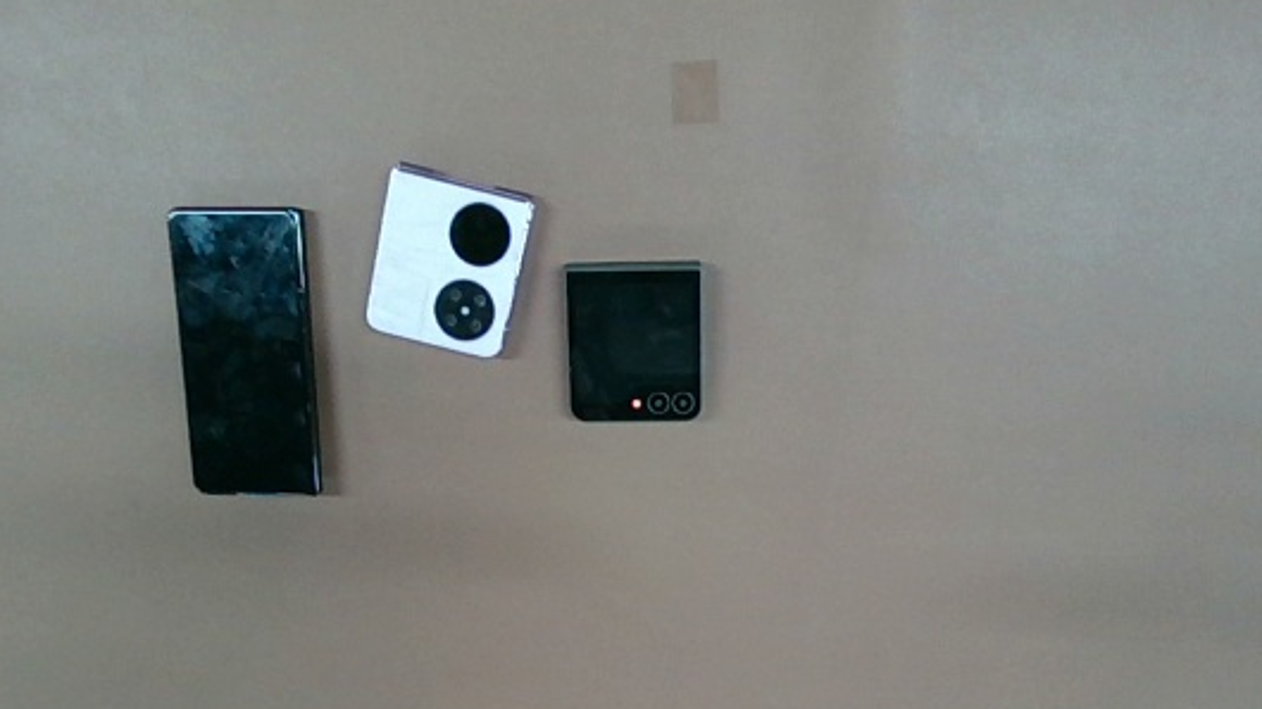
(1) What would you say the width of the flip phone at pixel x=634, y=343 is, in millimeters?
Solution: My estimate is 71 millimeters.
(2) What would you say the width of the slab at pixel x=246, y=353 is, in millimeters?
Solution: My estimate is 73 millimeters.
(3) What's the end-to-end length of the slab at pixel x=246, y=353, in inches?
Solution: It's 6.0 inches long.
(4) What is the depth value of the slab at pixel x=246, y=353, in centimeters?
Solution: It's 50.0 centimeters away.
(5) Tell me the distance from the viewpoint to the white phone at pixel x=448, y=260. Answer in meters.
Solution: I'd say 0.478 meters.
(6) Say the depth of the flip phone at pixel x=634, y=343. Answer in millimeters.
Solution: 492 millimeters from the camera.
